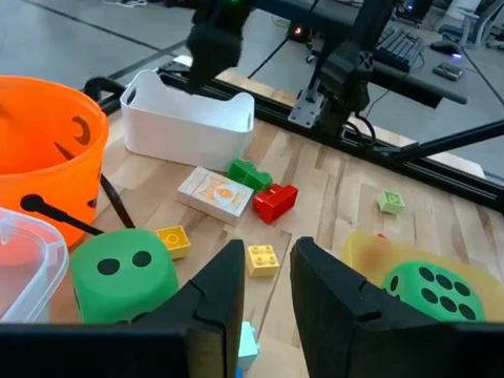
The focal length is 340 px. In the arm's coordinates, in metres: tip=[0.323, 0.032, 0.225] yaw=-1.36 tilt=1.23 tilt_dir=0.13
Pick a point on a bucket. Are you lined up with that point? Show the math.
Bucket: pixel (2, 138)
Spot straight below the gripper: below the image
Offset right in the image ≈ -0.241 m
Offset up in the image ≈ 0.260 m
Image right, in the arm's axes = (cos(yaw), sin(yaw)) = (cos(-1.36), sin(-1.36)) = (0.209, -0.978)
Image up, in the arm's axes = (-sin(yaw), cos(yaw)) = (0.978, 0.209)
Move = offset right × image right + offset up × image up = -0.241 × (0.209, -0.978) + 0.260 × (0.978, 0.209) = (0.204, 0.290) m
Target = tip + move = (0.323, 0.032) + (0.204, 0.290) = (0.527, 0.322) m
Distance to move = √(0.204² + 0.290²) = 0.355 m
Lined up (within 0.02 m)? 0.355 ≥ 0.02, so no
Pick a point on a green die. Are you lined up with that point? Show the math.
Green die: pixel (419, 282)
Spot straight below the gripper: below the image
Offset right in the image ≈ 0.215 m
Offset up in the image ≈ 0.131 m
Image right, in the arm's axes = (cos(yaw), sin(yaw)) = (cos(-1.36), sin(-1.36)) = (0.209, -0.978)
Image up, in the arm's axes = (-sin(yaw), cos(yaw)) = (0.978, 0.209)
Move = offset right × image right + offset up × image up = 0.215 × (0.209, -0.978) + 0.131 × (0.978, 0.209) = (0.173, -0.183) m
Target = tip + move = (0.323, 0.032) + (0.173, -0.183) = (0.496, -0.151) m
Distance to move = √(0.173² + (-0.183)²) = 0.252 m
Lined up (within 0.02 m)? 0.252 ≥ 0.02, so no
